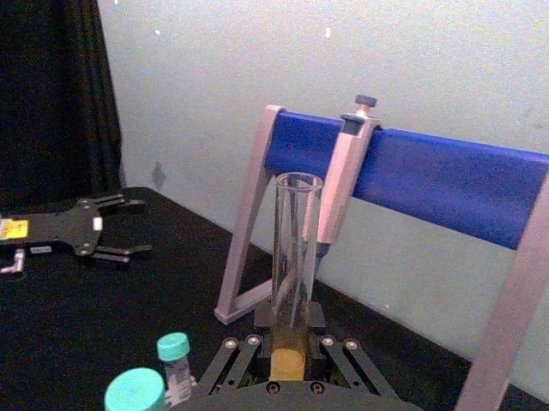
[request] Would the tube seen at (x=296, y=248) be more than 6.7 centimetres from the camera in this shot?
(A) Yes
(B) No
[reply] A
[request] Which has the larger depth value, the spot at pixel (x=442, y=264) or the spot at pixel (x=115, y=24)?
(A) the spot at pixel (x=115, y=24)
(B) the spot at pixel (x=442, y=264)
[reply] A
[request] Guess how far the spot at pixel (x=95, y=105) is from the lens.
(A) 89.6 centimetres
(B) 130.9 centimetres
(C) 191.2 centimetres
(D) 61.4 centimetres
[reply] A
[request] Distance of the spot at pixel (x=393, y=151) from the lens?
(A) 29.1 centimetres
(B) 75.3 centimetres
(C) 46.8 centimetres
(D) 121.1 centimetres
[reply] A
